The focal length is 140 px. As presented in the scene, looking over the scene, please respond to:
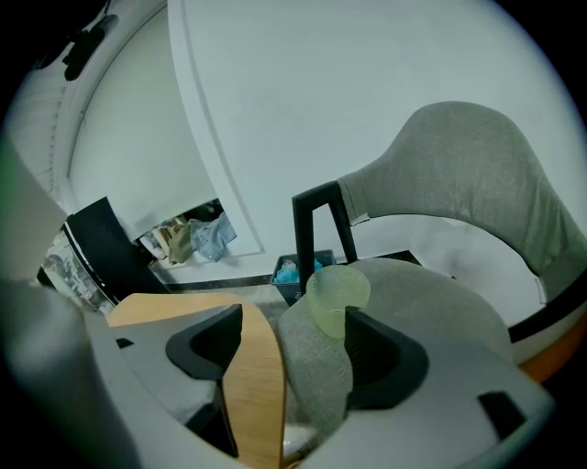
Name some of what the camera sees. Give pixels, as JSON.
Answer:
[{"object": "cup", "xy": [337, 294]}]

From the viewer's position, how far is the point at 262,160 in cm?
52.9

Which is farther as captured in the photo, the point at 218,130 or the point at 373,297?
the point at 218,130

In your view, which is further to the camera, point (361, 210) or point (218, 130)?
point (218, 130)

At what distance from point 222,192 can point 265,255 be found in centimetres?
40.5

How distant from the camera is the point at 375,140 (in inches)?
17.52

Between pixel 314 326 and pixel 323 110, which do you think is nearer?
pixel 314 326

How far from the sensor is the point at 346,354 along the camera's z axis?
0.526 feet

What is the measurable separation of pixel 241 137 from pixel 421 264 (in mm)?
1075

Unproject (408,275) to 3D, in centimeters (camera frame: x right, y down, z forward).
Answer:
(24.6, 8.5, 24.8)

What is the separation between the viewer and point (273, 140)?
48.6 cm

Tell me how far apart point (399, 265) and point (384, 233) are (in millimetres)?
441

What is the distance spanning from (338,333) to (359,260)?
0.661 ft

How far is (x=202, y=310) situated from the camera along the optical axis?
28.6 centimetres

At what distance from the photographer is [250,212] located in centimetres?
65.5

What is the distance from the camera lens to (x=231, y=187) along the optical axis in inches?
22.97

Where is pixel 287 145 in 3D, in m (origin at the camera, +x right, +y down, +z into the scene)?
(-0.033, -0.363, 0.493)

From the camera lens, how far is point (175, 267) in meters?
0.90
